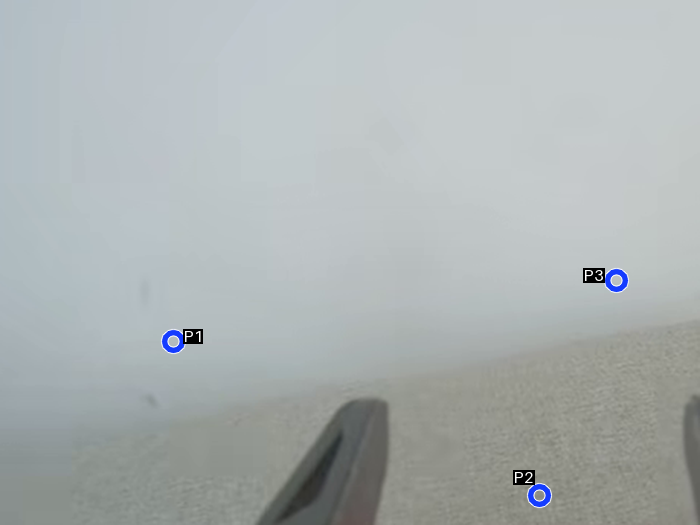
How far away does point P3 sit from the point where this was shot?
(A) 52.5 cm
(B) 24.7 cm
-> A
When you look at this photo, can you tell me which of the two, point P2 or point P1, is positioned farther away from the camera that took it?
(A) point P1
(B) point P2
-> A
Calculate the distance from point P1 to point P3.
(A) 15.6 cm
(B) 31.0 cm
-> B
